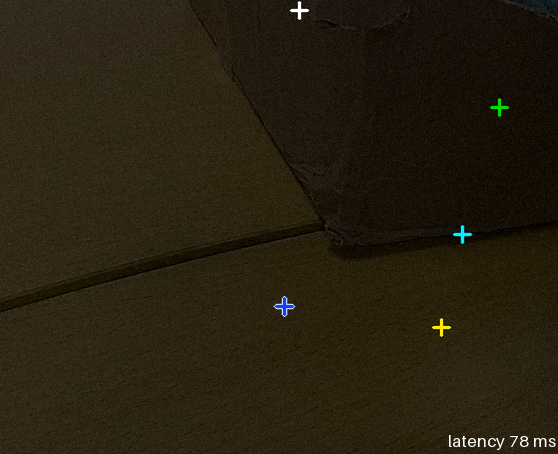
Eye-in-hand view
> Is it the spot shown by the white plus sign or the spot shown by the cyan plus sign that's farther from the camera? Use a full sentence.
Comparing how far the spot shown by the white plus sign and the spot shown by the cyan plus sign are from the camera, the farther is the spot shown by the cyan plus sign.
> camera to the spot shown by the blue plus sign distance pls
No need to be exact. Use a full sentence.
The range from the camera to the spot shown by the blue plus sign is 141 millimetres.
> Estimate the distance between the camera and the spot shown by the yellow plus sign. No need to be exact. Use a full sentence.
The estimated depth of the spot shown by the yellow plus sign from the camera is 140 millimetres.
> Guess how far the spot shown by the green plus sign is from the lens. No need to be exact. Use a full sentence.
Relative to the camera, the spot shown by the green plus sign sits at a depth of 129 millimetres.
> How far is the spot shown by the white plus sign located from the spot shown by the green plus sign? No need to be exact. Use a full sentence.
Between the spot shown by the white plus sign and the spot shown by the green plus sign, the distance is 62 millimetres.
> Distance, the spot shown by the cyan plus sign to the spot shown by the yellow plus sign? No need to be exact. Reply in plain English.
Straight-line distance, the spot shown by the cyan plus sign to the spot shown by the yellow plus sign: 47 millimetres.
